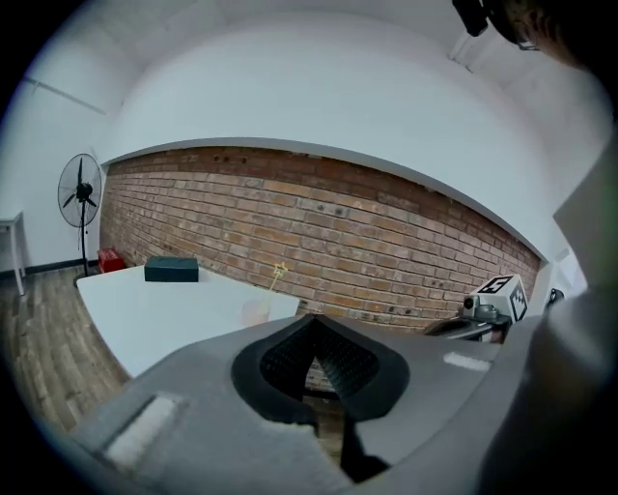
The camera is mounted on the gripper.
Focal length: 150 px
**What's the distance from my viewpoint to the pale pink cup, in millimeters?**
366 millimetres

